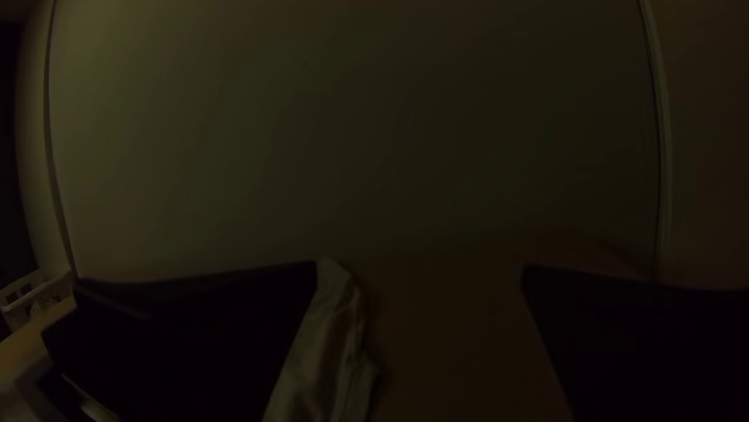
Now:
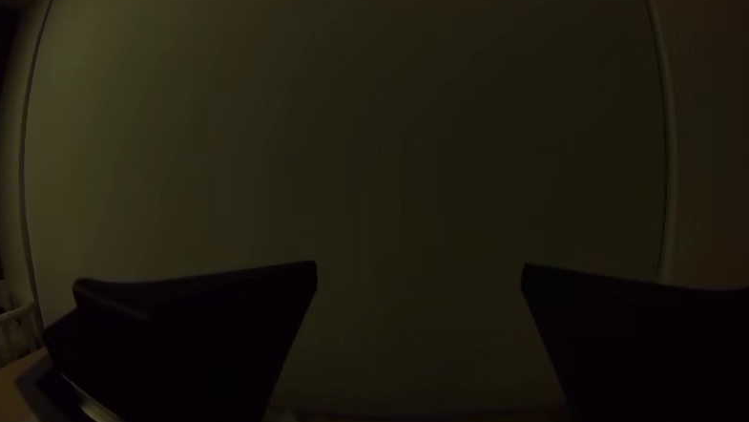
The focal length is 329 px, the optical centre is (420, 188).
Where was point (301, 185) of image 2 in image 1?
[325, 34]
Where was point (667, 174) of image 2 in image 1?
[640, 5]
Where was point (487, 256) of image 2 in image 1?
[489, 66]
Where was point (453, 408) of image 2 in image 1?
[487, 232]
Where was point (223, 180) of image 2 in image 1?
[256, 50]
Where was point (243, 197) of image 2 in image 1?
[275, 57]
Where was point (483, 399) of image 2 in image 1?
[514, 220]
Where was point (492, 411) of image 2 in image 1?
[526, 235]
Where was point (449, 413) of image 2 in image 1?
[484, 240]
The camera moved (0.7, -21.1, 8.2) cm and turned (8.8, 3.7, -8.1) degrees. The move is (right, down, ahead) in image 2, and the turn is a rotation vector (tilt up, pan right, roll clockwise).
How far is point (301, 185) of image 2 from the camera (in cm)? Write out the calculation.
Same point in image 1: (325, 34)
Lens distortion: too large to triangulate
Depth by eye ≈ 46.2 cm
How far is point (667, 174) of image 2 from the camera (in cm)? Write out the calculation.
Same point in image 1: (640, 5)
Lens distortion: too large to triangulate
Depth by eye ≈ 49.3 cm
